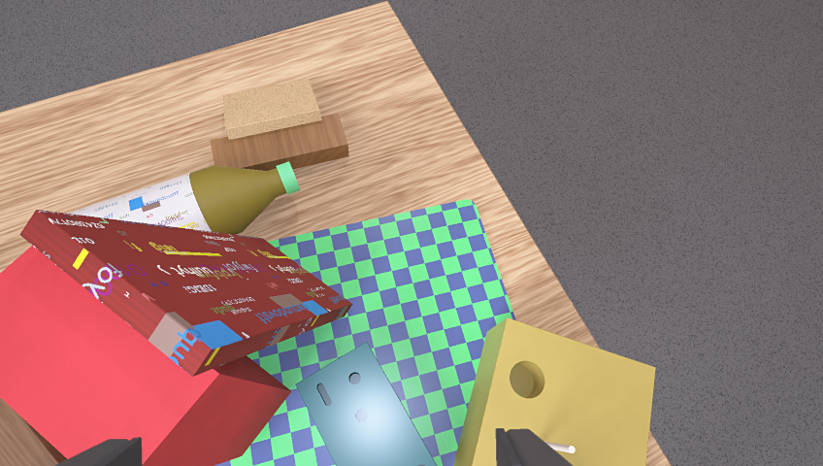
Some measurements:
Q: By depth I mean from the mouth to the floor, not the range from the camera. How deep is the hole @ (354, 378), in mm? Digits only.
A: 16
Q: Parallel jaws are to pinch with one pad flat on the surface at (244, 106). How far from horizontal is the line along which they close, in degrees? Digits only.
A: 67
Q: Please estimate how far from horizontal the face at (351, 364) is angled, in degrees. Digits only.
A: 0
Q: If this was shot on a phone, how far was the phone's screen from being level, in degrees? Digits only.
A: 22
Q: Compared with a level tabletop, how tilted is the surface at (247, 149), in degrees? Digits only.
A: 0
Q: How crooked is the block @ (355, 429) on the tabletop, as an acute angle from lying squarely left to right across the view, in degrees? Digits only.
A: 58
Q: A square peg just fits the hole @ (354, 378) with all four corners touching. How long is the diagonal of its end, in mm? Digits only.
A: 10
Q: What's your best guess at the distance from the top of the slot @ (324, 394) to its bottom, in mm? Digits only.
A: 8
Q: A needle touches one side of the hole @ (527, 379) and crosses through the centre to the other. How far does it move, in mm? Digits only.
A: 28
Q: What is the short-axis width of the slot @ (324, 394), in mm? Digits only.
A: 5
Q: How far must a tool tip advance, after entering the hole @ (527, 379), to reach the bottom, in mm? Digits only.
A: 27
